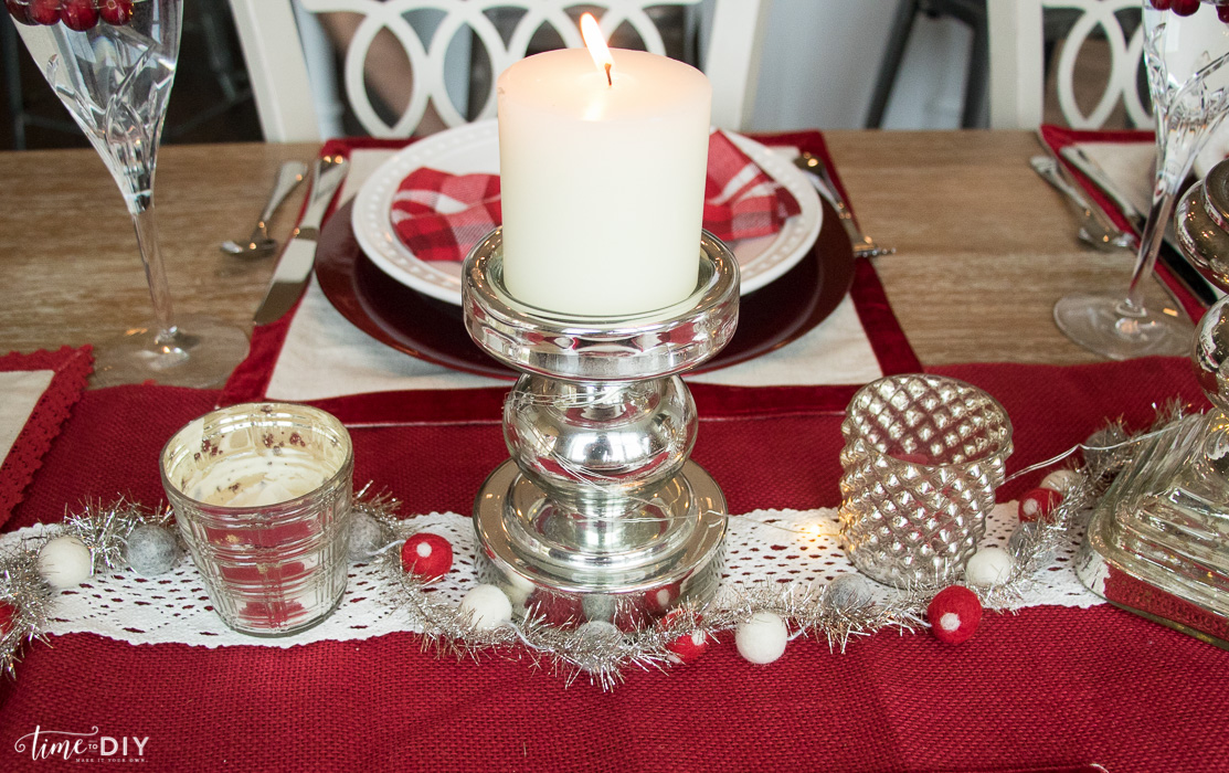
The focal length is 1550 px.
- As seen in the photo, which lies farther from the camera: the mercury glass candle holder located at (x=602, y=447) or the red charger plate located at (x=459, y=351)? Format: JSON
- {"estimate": "red charger plate"}
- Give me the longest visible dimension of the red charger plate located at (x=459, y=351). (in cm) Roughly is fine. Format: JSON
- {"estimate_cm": 31}
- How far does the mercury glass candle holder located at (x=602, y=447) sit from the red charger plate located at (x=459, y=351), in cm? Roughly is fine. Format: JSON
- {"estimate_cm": 21}
